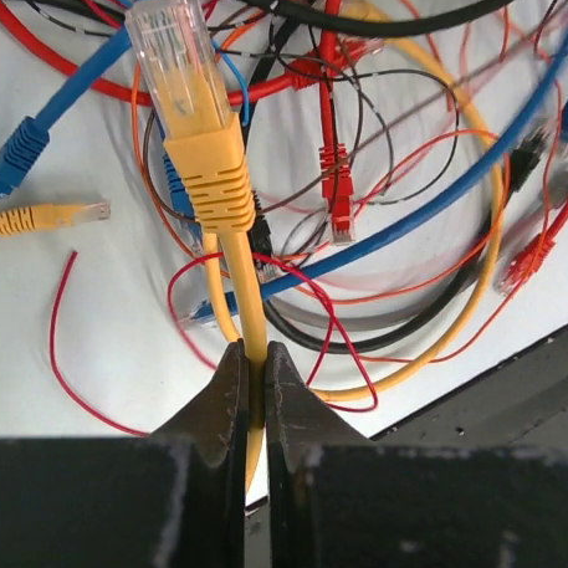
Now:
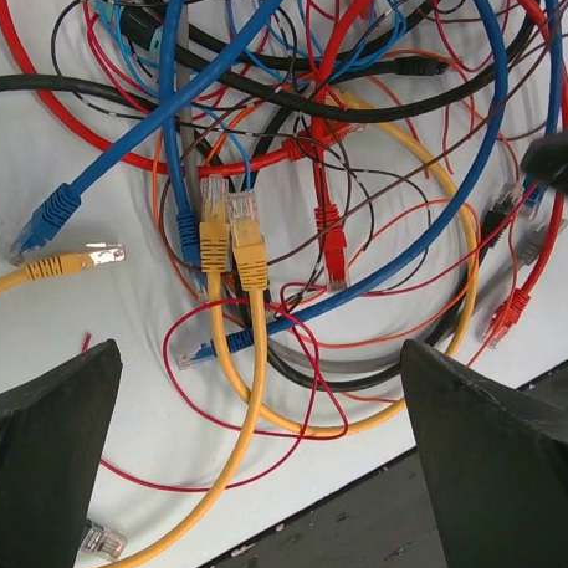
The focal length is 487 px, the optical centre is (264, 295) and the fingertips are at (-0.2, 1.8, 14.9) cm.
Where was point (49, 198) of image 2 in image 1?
[11, 136]
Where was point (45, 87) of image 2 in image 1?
out of view
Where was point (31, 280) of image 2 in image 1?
out of view
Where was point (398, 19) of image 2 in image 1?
out of view
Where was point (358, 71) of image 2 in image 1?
out of view
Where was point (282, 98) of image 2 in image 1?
[286, 8]
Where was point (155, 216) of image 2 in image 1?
[139, 160]
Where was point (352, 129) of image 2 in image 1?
[367, 51]
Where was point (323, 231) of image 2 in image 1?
[328, 173]
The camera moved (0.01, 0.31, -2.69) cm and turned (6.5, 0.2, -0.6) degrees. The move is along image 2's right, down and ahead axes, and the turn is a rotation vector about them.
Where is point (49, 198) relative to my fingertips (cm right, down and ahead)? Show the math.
Match in image 1: (11, 136)
Lens distortion: small
Without the rotation = (11, 136) rotated by (-6.5, -0.2, 0.6) degrees = (18, 192)
Shift in x = 18 - 49 = -31 px
Pixels from centre = 18 - 264 = -246 px
Depth = (focal length * move right - pixels from centre * move ahead) / shift = (487 * 0.01 - (-246) * (-2.69)) / (-31) = (4.87 - 661.74) / (-31) = -656.87 / (-31) = 21.2 cm
Right of the camera = (x - centre x) * depth / focal length = (49 - 264) * 21.2 / 487 = -9.4 cm
Down from the camera = (y - centre y) * depth / focal length = (198 - 295) * 21.2 / 487 = -4.2 cm
From the fingertips = (right, down, depth) - fingertips = (-9.4, -4.2, 21.2) - (-0.2, 1.8, 14.9) = (-9.2, -6.0, 6.3) cm
Between the fingers? no
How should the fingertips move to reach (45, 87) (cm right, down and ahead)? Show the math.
Match in image 1: out of view, so can't triangulate
Depth: about 20.5 cm
Right of the camera: about -9.3 cm
Down from the camera: about -8.9 cm
From the fingertips = (right, down, depth) - fingertips = (-9.3, -8.9, 20.5) - (-0.2, 1.8, 14.9) = (-9.1, -10.7, 5.6) cm
Between the fingers? no
